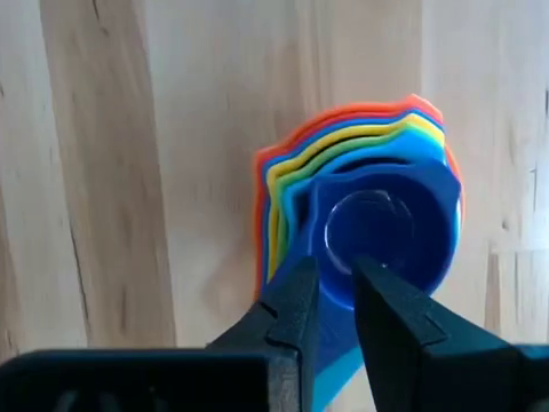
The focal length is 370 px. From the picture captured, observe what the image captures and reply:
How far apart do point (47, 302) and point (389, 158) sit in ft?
0.577

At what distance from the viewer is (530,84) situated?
195 mm

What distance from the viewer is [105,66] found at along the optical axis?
0.176 metres

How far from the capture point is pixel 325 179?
0.122 metres

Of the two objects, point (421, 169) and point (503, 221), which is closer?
point (421, 169)

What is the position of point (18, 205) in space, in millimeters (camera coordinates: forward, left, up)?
(182, 119, 0)

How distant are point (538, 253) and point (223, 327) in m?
0.190

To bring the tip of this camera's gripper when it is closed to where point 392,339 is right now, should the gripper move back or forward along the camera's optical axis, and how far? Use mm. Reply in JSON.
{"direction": "back", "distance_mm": 37}

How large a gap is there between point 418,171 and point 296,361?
0.294 feet

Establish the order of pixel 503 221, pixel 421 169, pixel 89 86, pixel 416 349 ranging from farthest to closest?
pixel 503 221
pixel 89 86
pixel 421 169
pixel 416 349

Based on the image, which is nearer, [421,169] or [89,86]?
[421,169]

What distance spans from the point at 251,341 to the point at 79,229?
15.5 centimetres

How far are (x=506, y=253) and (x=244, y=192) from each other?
15.7 cm

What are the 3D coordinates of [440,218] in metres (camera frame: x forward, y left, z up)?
(0.126, -0.058, -0.004)

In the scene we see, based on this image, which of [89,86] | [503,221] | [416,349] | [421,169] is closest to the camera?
[416,349]

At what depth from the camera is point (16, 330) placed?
0.190m

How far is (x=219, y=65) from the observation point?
0.590ft

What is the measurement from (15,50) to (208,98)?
8.5 cm

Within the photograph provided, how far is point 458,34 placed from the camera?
18.8 cm

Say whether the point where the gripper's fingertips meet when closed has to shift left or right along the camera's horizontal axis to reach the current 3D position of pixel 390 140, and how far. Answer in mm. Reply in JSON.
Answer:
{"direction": "right", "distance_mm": 21}

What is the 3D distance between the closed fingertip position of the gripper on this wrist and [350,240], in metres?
0.027

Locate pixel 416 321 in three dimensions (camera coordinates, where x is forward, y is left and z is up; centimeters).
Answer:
(6.5, -2.6, -2.1)

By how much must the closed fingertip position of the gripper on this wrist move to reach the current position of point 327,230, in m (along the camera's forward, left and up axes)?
(0.023, 0.000, 0.010)

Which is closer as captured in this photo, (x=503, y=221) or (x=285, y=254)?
(x=285, y=254)

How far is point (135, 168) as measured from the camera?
0.184 metres

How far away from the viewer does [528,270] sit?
0.696 ft

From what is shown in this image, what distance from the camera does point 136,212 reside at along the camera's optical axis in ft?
0.613
